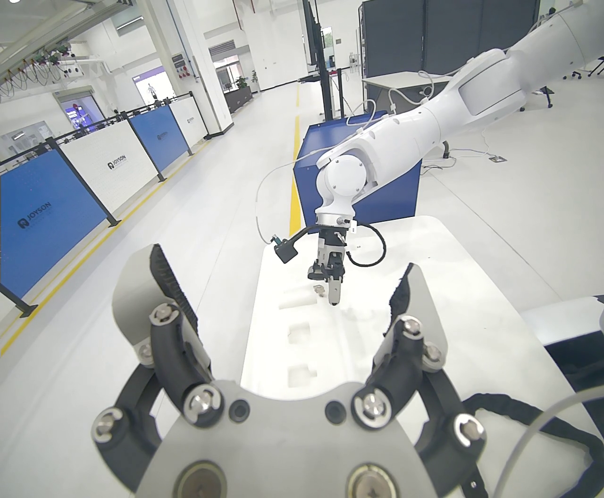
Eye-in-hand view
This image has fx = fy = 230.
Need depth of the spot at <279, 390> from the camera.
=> Roughly 0.42 m from the viewpoint.
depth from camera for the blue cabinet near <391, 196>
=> It's about 0.77 m away.
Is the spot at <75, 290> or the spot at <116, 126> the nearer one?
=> The spot at <75, 290> sits closer.
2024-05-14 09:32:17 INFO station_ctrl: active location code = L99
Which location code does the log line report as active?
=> L99
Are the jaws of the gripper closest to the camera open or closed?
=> They're open.
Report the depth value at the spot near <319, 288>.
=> 0.58 m or so.
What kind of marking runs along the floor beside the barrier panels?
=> A yellow line runs along the floor beside the panels.
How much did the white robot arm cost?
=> The photo can't tell me that.
